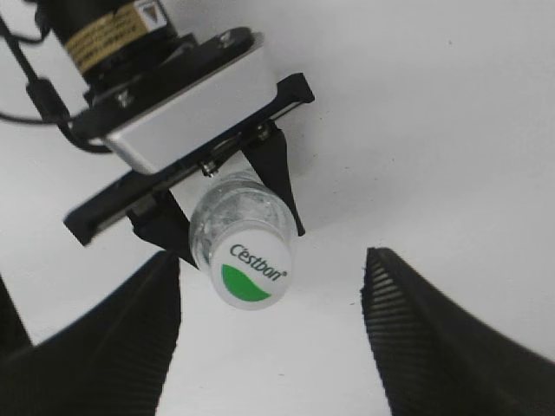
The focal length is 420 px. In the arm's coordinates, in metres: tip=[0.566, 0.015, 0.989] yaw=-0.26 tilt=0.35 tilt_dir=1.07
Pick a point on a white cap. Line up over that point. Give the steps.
White cap: at (251, 262)
Where the gripper would land: (265, 253)
Gap right in the picture ≈ -0.004 m
Gap up in the picture ≈ -0.003 m
Picture right, in the arm's axes = (cos(yaw), sin(yaw)) = (cos(-0.26), sin(-0.26)) = (0.966, -0.257)
Picture up, in the arm's axes = (-sin(yaw), cos(yaw)) = (0.257, 0.966)
Move = gap right × picture right + gap up × picture up = -0.004 × (0.966, -0.257) + (-0.003) × (0.257, 0.966) = (-0.005, -0.002) m
Goal = tip + move = (0.566, 0.015) + (-0.005, -0.002) = (0.561, 0.013) m
Length of the move = √((-0.005)² + (-0.002)²) = 0.005 m
Lined up already (within 0.02 m)? 0.005 < 0.02, so yes
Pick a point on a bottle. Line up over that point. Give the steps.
Bottle: at (241, 236)
Where the gripper would land: (265, 253)
Gap right in the picture ≈ -0.009 m
Gap up in the picture ≈ 0.006 m
Picture right, in the arm's axes = (cos(yaw), sin(yaw)) = (cos(-0.26), sin(-0.26)) = (0.966, -0.257)
Picture up, in the arm's axes = (-sin(yaw), cos(yaw)) = (0.257, 0.966)
Move = gap right × picture right + gap up × picture up = -0.009 × (0.966, -0.257) + 0.006 × (0.257, 0.966) = (-0.007, 0.008) m
Goal = tip + move = (0.566, 0.015) + (-0.007, 0.008) = (0.559, 0.023) m
Length of the move = √((-0.007)² + 0.008²) = 0.011 m
Lined up already (within 0.02 m)? 0.011 < 0.02, so yes
